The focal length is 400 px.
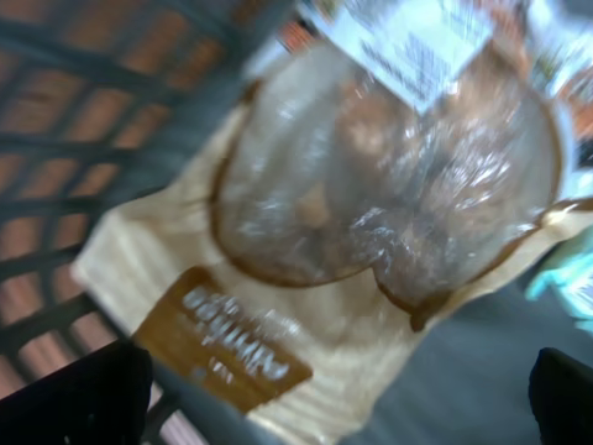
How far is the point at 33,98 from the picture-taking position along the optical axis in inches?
5.17

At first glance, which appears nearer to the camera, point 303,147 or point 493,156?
point 493,156

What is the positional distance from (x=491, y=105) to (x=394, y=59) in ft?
0.123

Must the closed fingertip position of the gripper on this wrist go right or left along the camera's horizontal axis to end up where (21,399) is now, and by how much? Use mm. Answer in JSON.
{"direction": "left", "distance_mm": 53}

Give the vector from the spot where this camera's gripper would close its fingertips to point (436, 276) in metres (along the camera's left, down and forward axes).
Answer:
(-0.046, -0.013, 0.057)

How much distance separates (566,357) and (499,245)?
77 mm

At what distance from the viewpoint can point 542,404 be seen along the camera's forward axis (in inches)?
3.35

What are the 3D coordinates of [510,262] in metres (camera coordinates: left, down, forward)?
(-0.087, 0.016, 0.154)

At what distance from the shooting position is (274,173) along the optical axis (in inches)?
6.63

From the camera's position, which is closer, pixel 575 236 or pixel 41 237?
pixel 575 236

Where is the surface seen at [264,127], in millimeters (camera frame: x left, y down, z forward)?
(13, -39, 169)

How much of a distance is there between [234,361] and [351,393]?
54 millimetres

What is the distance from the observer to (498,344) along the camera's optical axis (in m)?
0.172

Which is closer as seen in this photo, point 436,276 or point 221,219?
point 436,276

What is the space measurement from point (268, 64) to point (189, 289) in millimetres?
99

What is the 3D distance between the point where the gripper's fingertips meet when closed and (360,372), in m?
0.082

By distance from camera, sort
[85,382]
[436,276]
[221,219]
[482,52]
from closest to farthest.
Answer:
[85,382], [482,52], [436,276], [221,219]

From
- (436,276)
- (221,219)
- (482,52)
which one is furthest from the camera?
(221,219)

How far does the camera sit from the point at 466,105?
136 mm

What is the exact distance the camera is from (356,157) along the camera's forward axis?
0.500ft

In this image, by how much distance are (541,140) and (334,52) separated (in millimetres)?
82

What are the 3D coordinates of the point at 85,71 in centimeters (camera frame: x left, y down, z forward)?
(6.7, -4.9, 13.5)

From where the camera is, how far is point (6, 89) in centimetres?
12.3

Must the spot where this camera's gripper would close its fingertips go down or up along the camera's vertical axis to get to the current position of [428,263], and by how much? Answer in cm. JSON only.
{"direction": "up", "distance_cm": 1.8}

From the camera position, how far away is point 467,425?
18.2 centimetres

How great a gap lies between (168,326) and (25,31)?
0.404 ft

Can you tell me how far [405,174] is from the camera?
14.7 centimetres
